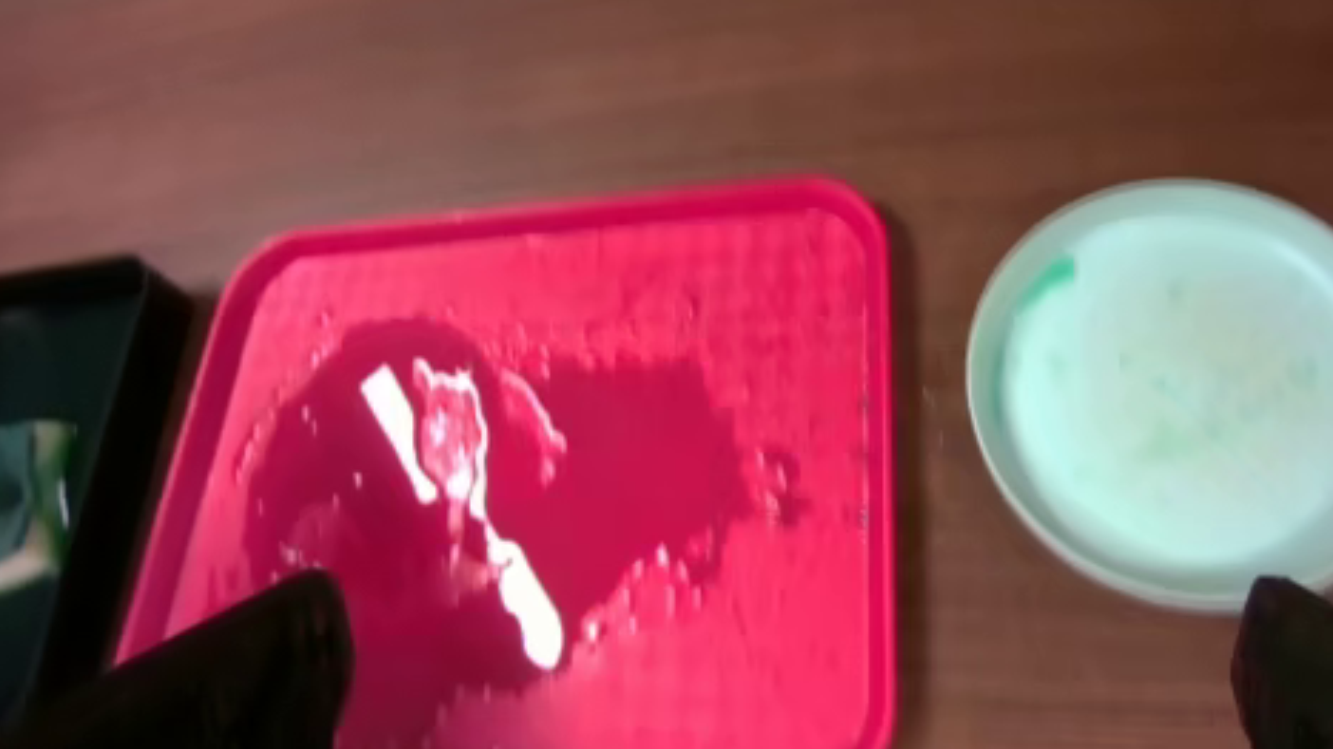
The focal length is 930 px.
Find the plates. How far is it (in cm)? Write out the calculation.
Location: (1200, 380)
Endpoints: (1201, 180), (1201, 610)
Size in the image = 610 - 180 = 430 px
Physical size ≈ 18.8 cm
Depth = focal length * physical size / size in the image = 930 * 18.8 / 430 = 40.7 cm
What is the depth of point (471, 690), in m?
0.436
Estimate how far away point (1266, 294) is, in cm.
41.7
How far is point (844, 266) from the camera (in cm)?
48.0
